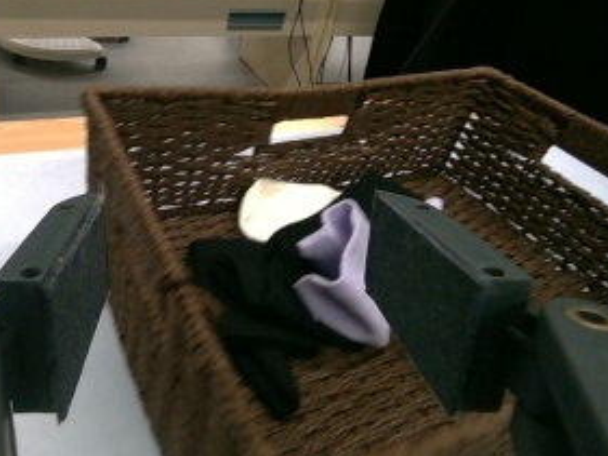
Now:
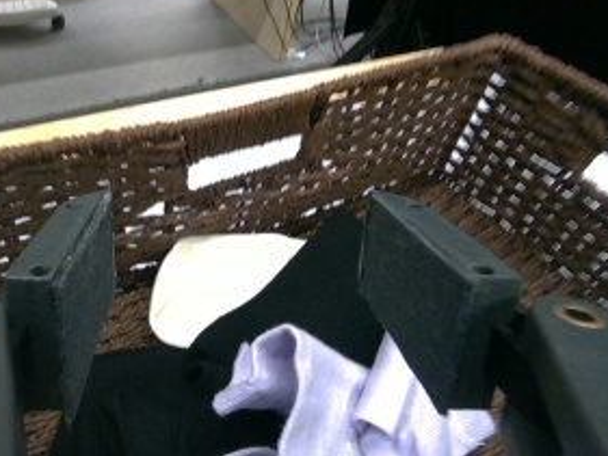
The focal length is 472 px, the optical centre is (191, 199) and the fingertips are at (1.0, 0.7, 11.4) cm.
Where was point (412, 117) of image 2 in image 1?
[423, 117]
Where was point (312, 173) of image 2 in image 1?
[352, 146]
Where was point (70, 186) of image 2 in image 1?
[203, 121]
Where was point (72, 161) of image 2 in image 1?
[209, 102]
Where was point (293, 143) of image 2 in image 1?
[341, 121]
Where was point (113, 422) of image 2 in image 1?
[230, 269]
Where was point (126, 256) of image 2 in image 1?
[223, 184]
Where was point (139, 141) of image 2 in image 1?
[249, 98]
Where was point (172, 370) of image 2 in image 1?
[256, 252]
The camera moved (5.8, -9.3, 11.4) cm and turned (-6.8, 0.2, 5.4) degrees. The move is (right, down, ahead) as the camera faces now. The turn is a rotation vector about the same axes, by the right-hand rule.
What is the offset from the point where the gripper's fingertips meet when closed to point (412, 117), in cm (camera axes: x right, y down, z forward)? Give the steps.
In image 1: (423, 117)
Lens distortion: small
Corrected for the turn = (423, 117) rotated by (6.8, -0.2, -5.4) degrees = (416, 36)
Shift in y = 36 - 117 = -81 px
Pixels from centre = 36 - 199 = -163 px
Depth = (focal length * move down - pixels from centre * move ahead) / shift = (472 * (-9.3) - (-163) * 11.4) / (-81) = (-4389.6 - (-1858.2)) / (-81) = -2531.4 / (-81) = 31.3 cm
Right of the camera = (x - centre x) * depth / focal length = (412 - 191) * 31.3 / 472 = 14.7 cm
Down from the camera = (y - centre y) * depth / focal length = (117 - 199) * 31.3 / 472 = -5.4 cm
Offset = (right, down, depth) - fingertips = (14.7, -5.4, 31.3) - (1.0, 0.7, 11.4) = (13.7, -6.1, 19.9) cm
Between the fingers? no
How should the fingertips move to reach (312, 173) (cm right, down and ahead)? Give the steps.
In image 1: (352, 146)
Lens distortion: small
Corrected for the turn = (352, 146) rotated by (6.8, -0.2, -5.4) degrees = (345, 73)
Shift in y = 73 - 173 = -100 px
Pixels from centre = 73 - 199 = -126 px
Depth = (focal length * move down - pixels from centre * move ahead) / shift = (472 * (-9.3) - (-126) * 11.4) / (-100) = (-4389.6 - (-1436.4)) / (-100) = -2953.2 / (-100) = 29.5 cm
Right of the camera = (x - centre x) * depth / focal length = (312 - 191) * 29.5 / 472 = 7.6 cm
Down from the camera = (y - centre y) * depth / focal length = (173 - 199) * 29.5 / 472 = -1.6 cm
Offset = (right, down, depth) - fingertips = (7.6, -1.6, 29.5) - (1.0, 0.7, 11.4) = (6.6, -2.3, 18.1) cm
Between the fingers? no
